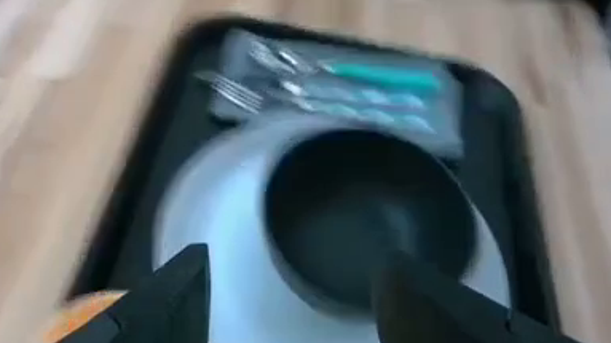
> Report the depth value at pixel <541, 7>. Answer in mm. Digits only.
697
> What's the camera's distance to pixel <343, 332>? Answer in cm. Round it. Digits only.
38
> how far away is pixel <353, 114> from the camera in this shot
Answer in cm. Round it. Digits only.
51
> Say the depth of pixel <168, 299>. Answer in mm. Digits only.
77
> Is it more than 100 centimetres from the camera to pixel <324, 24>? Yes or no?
no
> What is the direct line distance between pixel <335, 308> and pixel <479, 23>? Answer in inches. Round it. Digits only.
18
